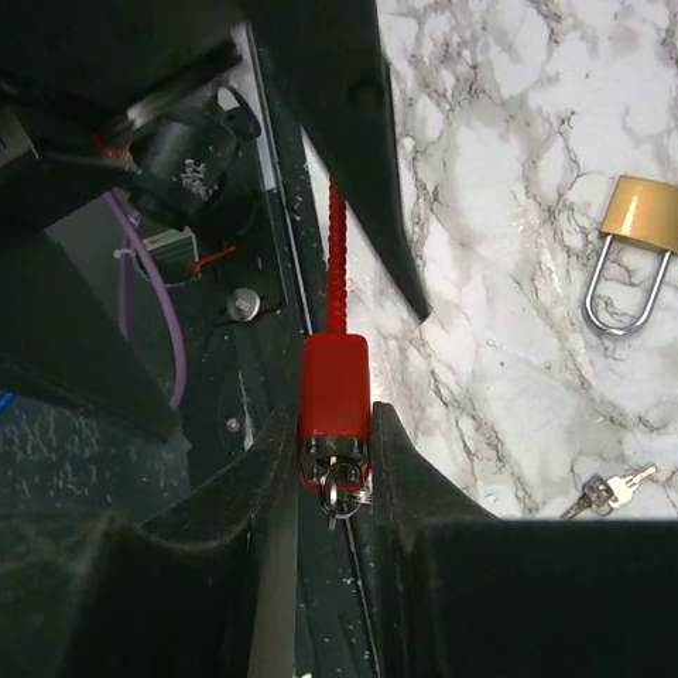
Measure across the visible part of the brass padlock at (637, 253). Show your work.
Physical span ≈ 11.3 cm
Endpoints: (610, 334), (661, 183)
Span in the image = √((661 - 610)² + (334 - 183)²) = 159 px
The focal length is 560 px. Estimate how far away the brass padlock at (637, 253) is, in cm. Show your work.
Depth = focal length × physical span / span in the image = 560 × 11.3 / 159 = 39.8 cm
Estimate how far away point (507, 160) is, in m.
0.440
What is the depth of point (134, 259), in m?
0.517
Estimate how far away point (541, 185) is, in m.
0.430
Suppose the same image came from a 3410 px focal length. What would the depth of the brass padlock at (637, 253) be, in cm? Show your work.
Depth = focal length × physical span / span in the image = 3410 × 11.3 / 159 = 242.3 cm
